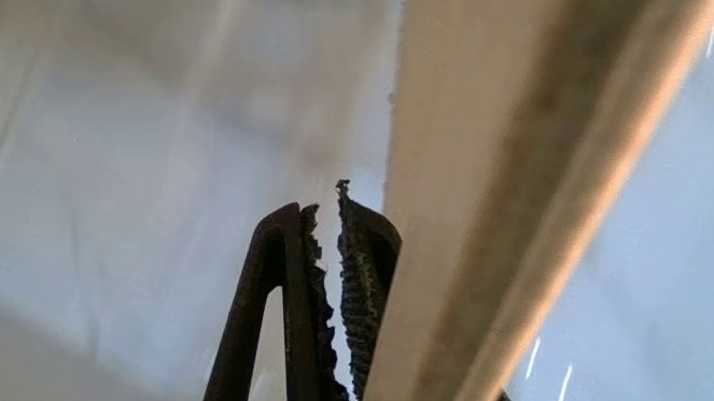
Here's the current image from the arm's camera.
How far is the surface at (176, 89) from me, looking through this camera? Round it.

Maybe 25 in.

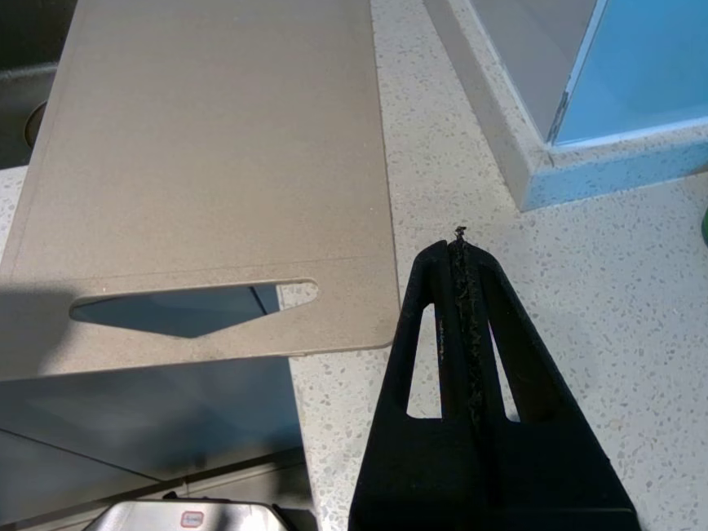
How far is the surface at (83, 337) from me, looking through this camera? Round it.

Maybe 13 in.

